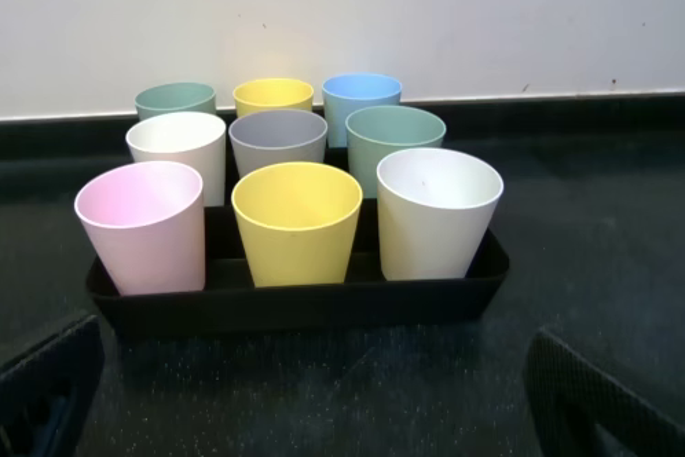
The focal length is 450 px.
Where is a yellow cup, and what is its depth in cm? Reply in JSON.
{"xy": [295, 197], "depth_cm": 29.3}
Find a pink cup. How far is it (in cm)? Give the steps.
Location: (139, 209)
Endpoints: (137, 163), (141, 294)
Apparent size = √((141 - 137)² + (294 - 163)²) = 131 px
Real size ≈ 8.6 cm
Depth = focal length · real size / apparent size = 450 · 8.6 / 131 = 29.5 cm
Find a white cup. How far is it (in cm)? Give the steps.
Location: (439, 187)
Endpoints: (440, 149), (440, 278)
Apparent size = 278 - 149 = 129 px
Real size ≈ 8.5 cm
Depth = focal length · real size / apparent size = 450 · 8.5 / 129 = 29.7 cm
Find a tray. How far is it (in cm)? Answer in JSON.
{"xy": [369, 300], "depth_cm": 27.5}
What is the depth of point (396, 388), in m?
0.254
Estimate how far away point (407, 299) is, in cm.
27.5
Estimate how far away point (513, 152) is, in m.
0.489
